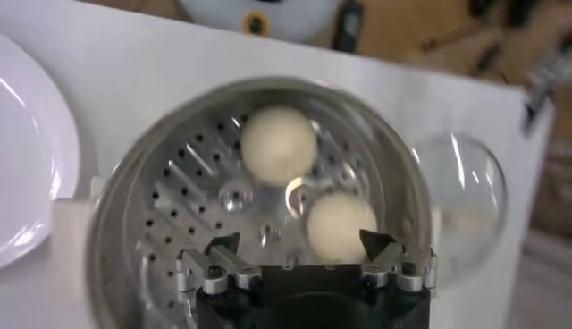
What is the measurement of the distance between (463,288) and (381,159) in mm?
467

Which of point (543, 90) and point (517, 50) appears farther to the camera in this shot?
point (517, 50)

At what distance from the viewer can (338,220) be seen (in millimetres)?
289

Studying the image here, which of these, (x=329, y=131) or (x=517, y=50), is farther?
(x=517, y=50)

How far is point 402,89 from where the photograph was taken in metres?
0.503

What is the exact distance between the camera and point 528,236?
3.884ft

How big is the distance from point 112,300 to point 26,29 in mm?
346

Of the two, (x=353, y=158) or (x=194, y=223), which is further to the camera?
(x=353, y=158)

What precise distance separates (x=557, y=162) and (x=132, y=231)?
1836 millimetres

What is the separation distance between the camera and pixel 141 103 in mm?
399

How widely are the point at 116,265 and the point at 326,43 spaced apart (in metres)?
1.181

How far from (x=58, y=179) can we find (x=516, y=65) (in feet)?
6.182

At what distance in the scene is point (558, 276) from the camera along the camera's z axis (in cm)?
113.5

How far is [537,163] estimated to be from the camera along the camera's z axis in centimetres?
60.0

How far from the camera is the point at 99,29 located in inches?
14.71

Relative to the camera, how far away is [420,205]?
0.283m

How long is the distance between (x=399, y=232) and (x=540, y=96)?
21.6 cm

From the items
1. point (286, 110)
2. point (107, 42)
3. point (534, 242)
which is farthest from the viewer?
point (534, 242)

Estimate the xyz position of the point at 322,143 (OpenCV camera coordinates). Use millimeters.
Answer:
(36, -28, 317)

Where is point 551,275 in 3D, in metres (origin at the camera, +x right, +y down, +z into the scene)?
(1.029, 0.414, 1.142)

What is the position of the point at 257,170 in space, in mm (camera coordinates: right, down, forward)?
(-28, 1, 271)

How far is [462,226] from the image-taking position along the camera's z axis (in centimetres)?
50.6

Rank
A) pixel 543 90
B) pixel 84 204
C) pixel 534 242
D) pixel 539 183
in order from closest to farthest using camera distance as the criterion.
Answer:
pixel 84 204 < pixel 543 90 < pixel 534 242 < pixel 539 183
